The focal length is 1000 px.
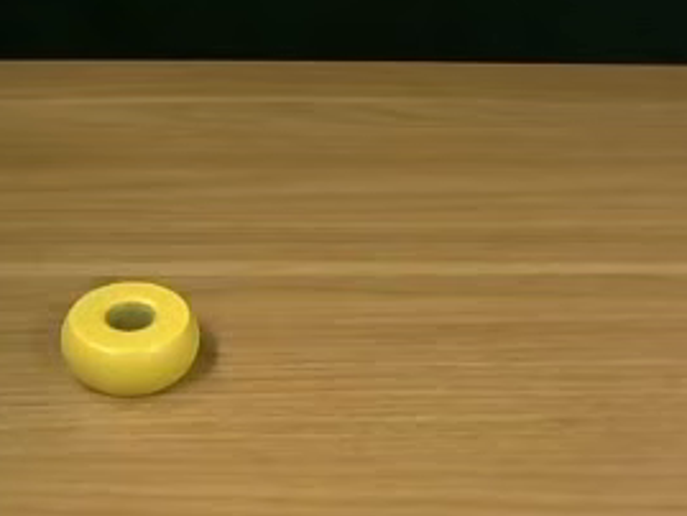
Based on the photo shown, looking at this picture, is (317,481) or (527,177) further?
(527,177)

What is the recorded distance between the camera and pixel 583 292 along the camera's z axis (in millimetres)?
422

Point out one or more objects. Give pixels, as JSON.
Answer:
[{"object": "yellow ring", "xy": [98, 351]}]

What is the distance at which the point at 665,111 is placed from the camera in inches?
23.12

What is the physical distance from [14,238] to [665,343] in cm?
27.0

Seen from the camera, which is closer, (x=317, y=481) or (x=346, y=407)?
(x=317, y=481)

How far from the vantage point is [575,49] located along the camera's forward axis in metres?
0.719

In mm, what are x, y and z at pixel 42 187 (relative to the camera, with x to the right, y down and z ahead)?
(-143, -34, 462)

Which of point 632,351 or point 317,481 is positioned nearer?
point 317,481

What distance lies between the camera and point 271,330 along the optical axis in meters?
0.381

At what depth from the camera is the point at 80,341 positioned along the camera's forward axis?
336 millimetres

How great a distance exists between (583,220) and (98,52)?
38.3 cm

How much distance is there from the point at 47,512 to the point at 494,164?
0.304 m

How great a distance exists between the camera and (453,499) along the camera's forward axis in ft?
1.031

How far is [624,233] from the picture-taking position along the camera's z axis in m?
0.467

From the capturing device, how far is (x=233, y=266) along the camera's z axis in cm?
41.8

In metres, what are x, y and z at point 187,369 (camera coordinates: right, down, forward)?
(-0.055, 0.039, 0.346)
